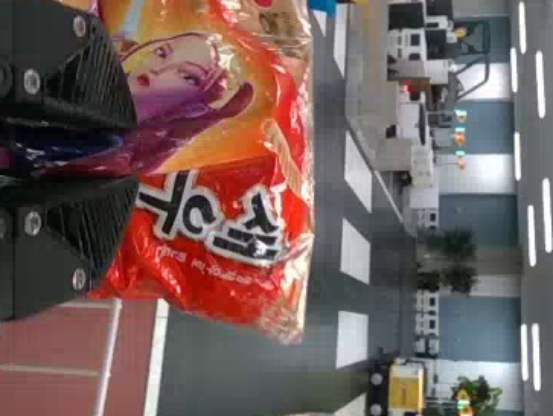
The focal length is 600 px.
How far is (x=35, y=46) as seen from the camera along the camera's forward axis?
0.122 metres

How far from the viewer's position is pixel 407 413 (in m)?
6.992

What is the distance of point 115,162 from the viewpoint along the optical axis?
16.3cm

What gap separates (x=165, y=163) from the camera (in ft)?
0.547

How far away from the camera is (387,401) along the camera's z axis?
6.976m
